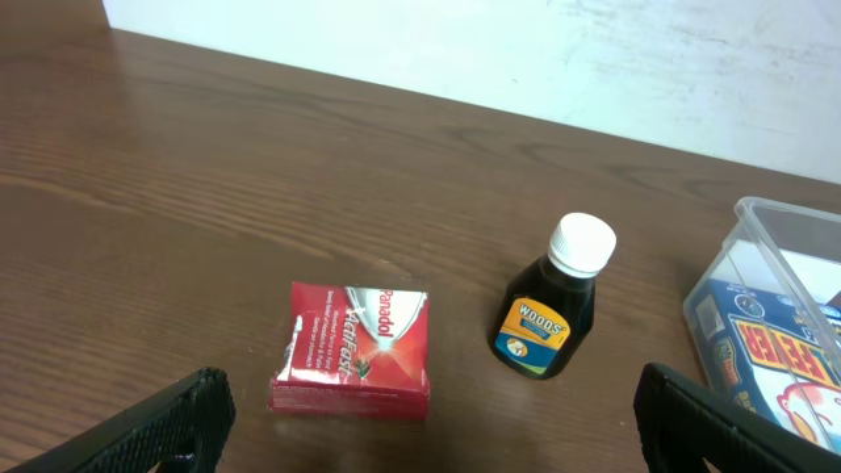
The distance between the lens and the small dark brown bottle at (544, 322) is 24 centimeters.
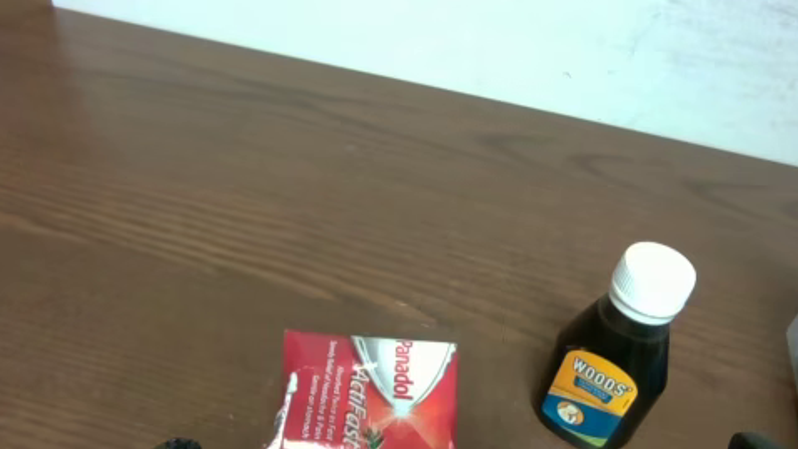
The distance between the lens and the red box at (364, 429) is 23 centimeters.
